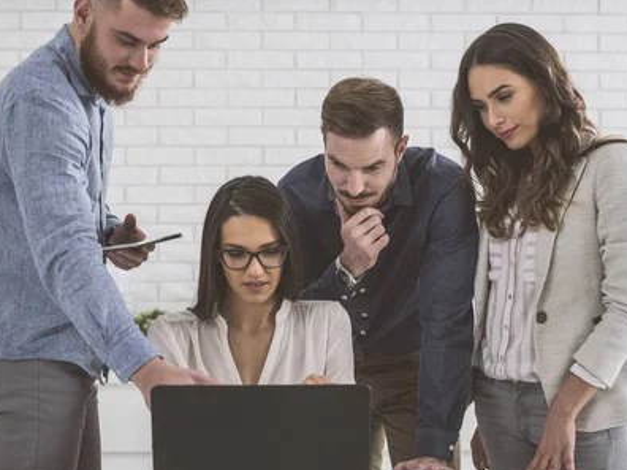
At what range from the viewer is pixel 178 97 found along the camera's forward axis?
4298mm

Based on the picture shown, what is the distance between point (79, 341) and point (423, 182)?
87 centimetres

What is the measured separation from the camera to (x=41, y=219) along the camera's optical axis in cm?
180

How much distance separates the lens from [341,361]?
7.42ft

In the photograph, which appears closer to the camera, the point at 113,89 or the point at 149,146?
the point at 113,89

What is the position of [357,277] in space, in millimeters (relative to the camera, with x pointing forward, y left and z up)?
(2349, -95, -94)

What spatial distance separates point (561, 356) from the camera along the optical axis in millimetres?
2025

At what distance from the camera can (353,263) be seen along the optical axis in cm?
231

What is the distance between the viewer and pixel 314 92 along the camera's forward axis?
4.33 meters

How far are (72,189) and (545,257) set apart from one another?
35.4 inches

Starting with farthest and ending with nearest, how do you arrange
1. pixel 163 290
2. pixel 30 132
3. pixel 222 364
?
pixel 163 290
pixel 222 364
pixel 30 132

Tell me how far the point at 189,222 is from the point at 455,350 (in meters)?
2.28

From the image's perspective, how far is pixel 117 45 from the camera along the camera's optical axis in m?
1.95

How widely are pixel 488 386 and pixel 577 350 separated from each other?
0.74 feet

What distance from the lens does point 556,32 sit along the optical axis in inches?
173

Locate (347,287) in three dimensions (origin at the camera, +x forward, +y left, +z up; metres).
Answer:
(2.39, -0.08, -0.12)

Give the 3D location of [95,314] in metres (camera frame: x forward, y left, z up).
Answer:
(1.74, 0.36, -0.13)

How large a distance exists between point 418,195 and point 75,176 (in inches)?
33.5

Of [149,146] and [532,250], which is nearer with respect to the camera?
[532,250]

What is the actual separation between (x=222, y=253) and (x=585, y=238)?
727 millimetres

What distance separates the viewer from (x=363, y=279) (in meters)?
2.51

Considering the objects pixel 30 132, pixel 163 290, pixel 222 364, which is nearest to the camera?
pixel 30 132
